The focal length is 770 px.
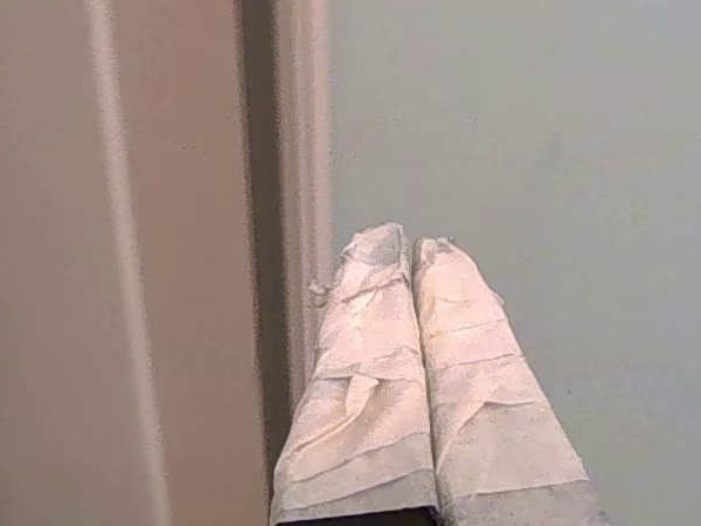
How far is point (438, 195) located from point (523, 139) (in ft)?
0.126

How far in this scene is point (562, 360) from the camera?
0.335 metres

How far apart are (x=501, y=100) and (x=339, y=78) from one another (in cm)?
6.1

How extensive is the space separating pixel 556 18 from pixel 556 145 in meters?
0.047

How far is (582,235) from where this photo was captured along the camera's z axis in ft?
1.029

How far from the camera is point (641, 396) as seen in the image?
0.346 m

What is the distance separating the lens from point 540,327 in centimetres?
32.7

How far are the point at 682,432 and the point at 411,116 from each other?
198 millimetres

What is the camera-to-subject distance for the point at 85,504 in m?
0.331

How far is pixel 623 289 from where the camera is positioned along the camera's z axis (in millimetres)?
325

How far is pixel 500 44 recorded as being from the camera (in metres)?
0.287

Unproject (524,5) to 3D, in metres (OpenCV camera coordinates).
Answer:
(0.065, -0.095, 0.288)

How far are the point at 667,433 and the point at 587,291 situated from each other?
8.7 centimetres

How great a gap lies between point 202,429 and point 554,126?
0.617ft

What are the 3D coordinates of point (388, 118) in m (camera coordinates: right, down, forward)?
(0.014, -0.054, 0.292)

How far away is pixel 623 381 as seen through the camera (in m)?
0.342

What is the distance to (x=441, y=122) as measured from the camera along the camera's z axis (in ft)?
0.959

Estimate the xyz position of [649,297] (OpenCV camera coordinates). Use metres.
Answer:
(0.127, 0.015, 0.328)
